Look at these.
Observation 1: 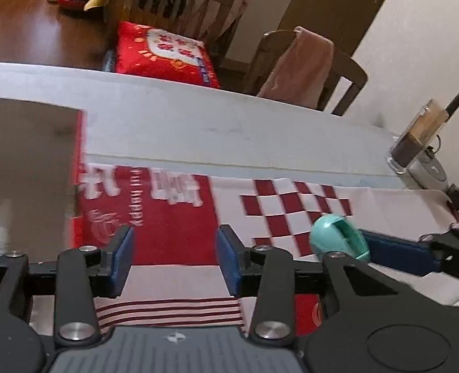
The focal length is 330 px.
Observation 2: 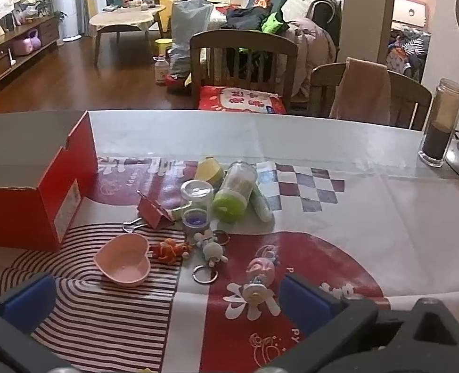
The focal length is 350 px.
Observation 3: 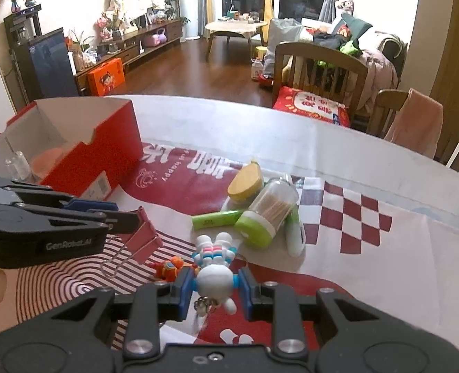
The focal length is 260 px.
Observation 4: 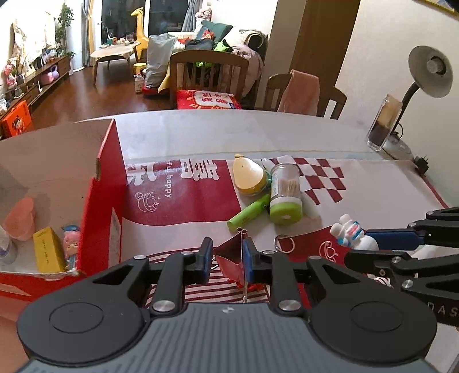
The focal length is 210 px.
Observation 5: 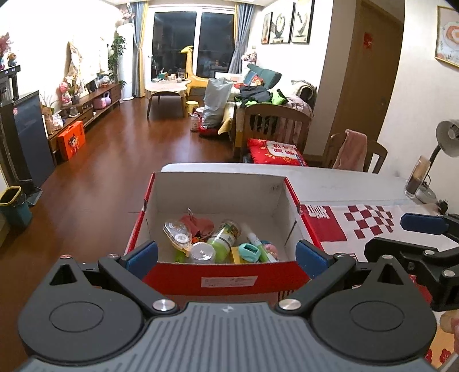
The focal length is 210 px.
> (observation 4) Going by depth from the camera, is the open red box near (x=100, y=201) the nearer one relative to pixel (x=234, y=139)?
Yes
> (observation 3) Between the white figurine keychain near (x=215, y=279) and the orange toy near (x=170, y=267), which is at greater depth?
The orange toy
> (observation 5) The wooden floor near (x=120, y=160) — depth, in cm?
203.5 cm
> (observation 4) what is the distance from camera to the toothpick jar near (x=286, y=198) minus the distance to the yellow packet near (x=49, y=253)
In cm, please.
9.9 cm
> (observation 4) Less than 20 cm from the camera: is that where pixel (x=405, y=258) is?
Yes
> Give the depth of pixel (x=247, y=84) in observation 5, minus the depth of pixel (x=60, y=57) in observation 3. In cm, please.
152.2 cm
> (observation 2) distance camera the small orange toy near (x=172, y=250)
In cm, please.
42.4 cm
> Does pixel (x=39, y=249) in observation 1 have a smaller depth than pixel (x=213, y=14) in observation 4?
Yes
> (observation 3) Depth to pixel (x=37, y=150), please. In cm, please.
45.7 cm
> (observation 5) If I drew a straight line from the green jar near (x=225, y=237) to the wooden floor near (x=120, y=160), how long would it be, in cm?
202.7 cm
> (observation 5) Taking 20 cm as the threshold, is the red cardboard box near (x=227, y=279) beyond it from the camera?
Yes
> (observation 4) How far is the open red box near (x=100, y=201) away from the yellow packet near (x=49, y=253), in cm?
10.5 cm
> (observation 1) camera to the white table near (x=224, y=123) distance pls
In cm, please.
53.9 cm
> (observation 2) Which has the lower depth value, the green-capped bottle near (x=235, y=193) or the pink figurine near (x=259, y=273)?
The pink figurine
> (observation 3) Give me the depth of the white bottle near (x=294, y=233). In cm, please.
30.0 cm
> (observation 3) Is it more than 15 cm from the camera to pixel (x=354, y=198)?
Yes
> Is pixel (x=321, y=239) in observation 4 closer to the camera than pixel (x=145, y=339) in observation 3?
No
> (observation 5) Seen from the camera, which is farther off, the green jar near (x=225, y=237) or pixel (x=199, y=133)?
Pixel (x=199, y=133)
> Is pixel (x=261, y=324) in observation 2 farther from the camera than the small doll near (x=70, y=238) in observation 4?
Yes
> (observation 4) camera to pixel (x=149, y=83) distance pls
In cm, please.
210.4 cm
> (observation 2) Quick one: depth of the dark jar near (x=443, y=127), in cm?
62.9 cm
